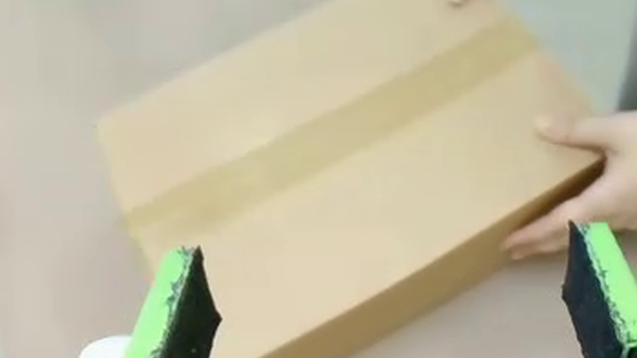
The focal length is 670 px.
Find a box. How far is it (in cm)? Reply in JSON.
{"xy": [333, 167], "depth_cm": 47.7}
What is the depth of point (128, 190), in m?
0.49
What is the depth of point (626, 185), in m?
0.42
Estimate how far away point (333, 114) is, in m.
0.50
